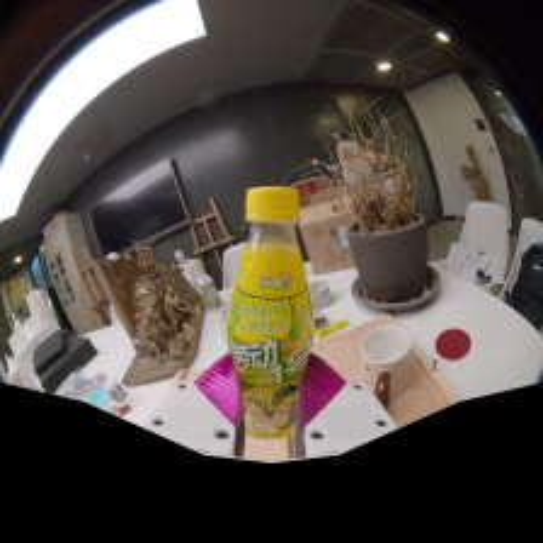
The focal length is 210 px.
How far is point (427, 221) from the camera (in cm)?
287.9
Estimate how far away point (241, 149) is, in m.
2.220
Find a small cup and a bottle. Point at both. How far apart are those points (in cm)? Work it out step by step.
Small cup: pixel (389, 350), depth: about 31.2 cm
Bottle: pixel (270, 318), depth: about 9.7 cm
Difference in the image plane: about 23.7 cm
Depth difference = 31.2 - 9.7 = 21.5 cm
Distance = sqrt(difference in the image plane^2 + depth difference^2) = sqrt(23.7^2 + 21.5^2) = 32.0 cm
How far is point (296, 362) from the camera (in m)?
0.105
